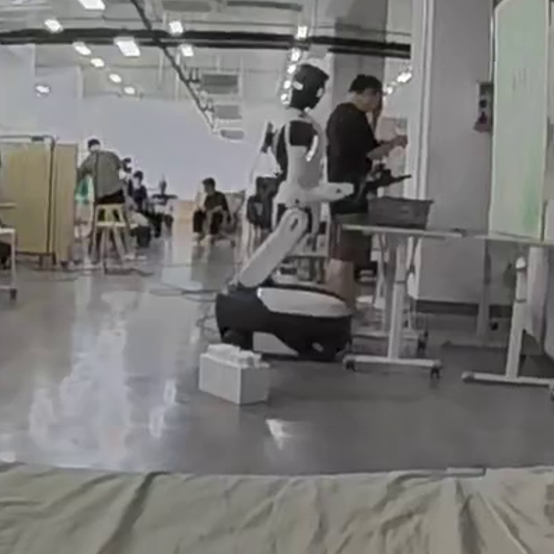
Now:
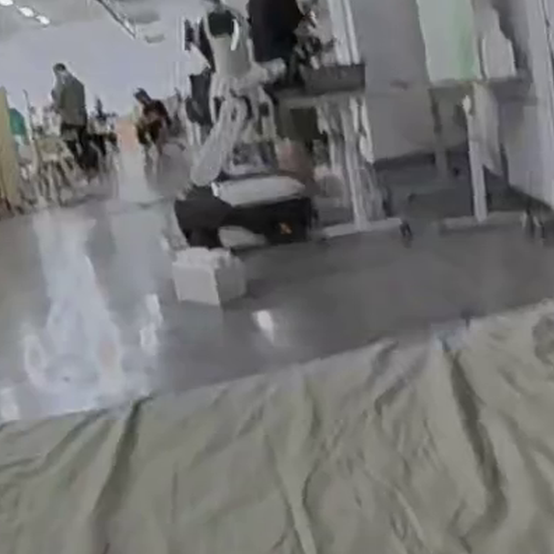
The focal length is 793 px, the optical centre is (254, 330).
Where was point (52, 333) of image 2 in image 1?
[65, 393]
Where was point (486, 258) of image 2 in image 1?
[507, 415]
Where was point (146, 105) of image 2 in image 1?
[210, 195]
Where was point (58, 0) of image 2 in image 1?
[148, 74]
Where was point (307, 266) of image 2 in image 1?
[330, 386]
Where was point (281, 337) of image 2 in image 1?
[290, 449]
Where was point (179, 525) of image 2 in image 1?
out of view
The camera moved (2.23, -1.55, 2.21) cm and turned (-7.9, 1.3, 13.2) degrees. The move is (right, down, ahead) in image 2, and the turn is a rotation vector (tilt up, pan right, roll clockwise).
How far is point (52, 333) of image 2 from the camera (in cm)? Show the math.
Same point in image 1: (65, 393)
Lens distortion: small
With the camera's turn undone = (65, 393) rotated by (7.9, -1.3, -13.2) degrees = (54, 328)
Parallax in y = 328 - 333 = -5 px, too small to triangulate
Depth ≈ 341.2 cm
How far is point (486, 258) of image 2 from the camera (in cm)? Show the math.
Same point in image 1: (507, 415)
Lens distortion: too large to triangulate
Depth ≈ 327.2 cm
